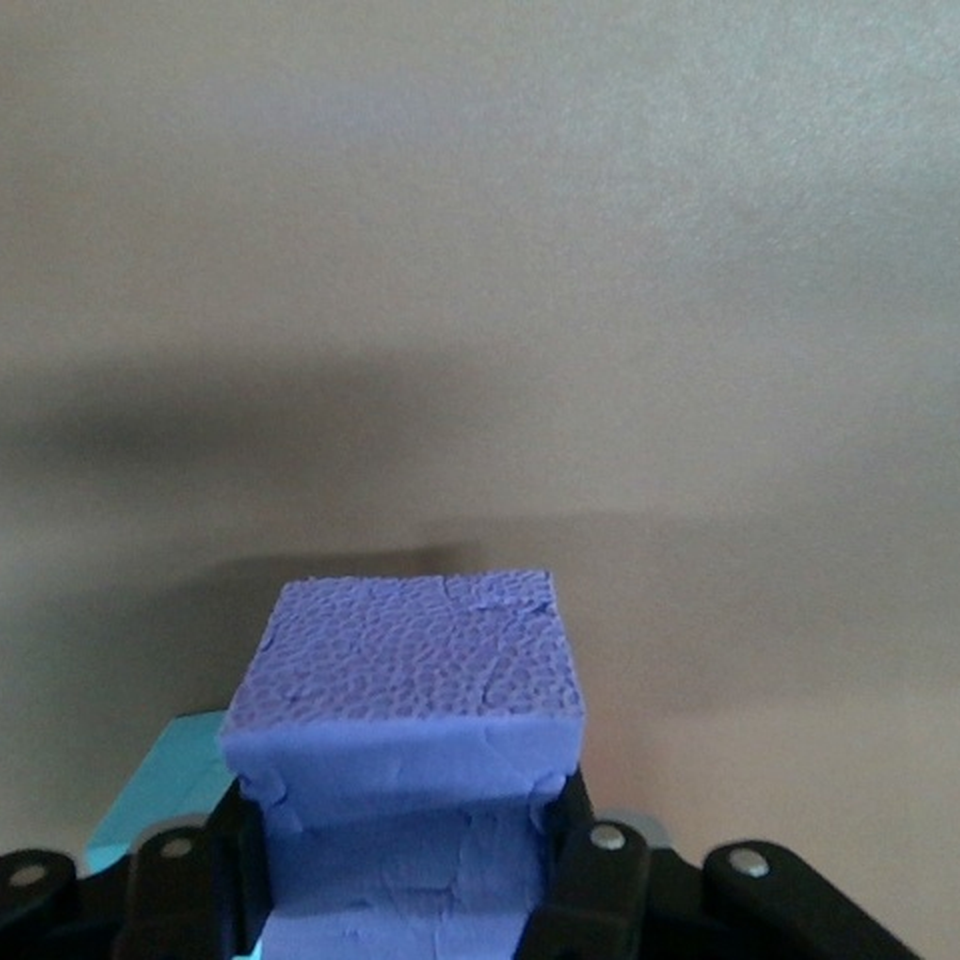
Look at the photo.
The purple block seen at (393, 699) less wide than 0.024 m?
no
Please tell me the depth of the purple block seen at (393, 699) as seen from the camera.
0.125 m
